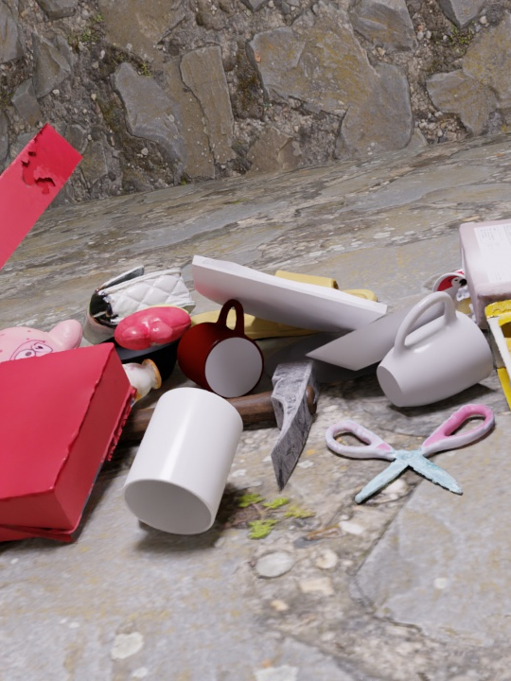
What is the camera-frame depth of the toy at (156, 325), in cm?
100.7
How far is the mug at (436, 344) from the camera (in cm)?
80.3
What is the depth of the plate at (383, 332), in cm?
89.3
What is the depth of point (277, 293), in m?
0.936
